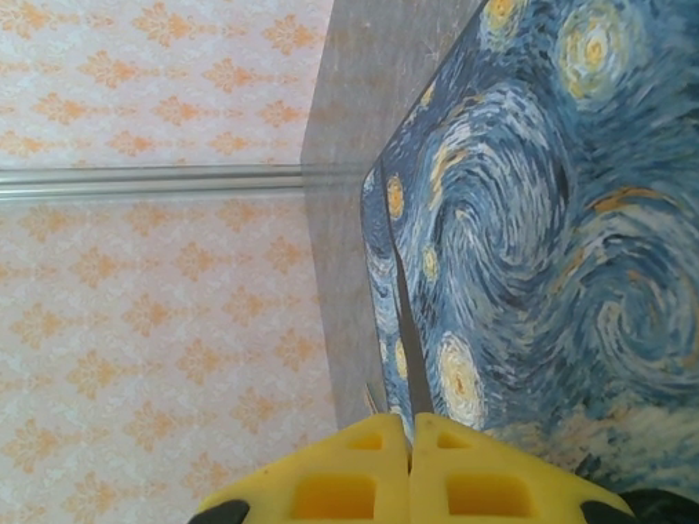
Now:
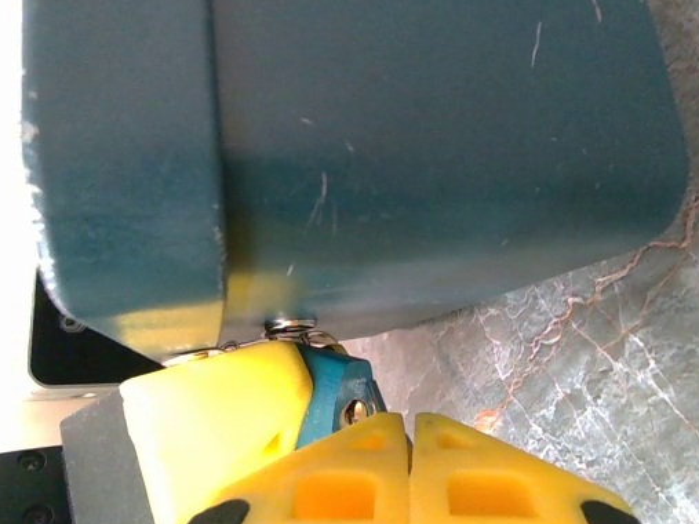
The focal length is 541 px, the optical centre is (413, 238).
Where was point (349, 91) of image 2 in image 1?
out of view
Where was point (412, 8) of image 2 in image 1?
out of view
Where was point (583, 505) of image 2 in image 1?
on the gripper
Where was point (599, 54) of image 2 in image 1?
out of view
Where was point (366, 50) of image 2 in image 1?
out of view
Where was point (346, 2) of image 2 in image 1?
out of view
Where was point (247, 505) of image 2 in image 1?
on the gripper
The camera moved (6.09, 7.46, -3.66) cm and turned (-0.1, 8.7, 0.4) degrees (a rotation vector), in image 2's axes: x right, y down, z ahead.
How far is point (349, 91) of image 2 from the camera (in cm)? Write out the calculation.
In image 1: out of view, so can't triangulate
Depth ≈ 6.5 cm
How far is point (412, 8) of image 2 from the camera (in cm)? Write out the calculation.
In image 1: out of view, so can't triangulate
Depth ≈ 7.2 cm
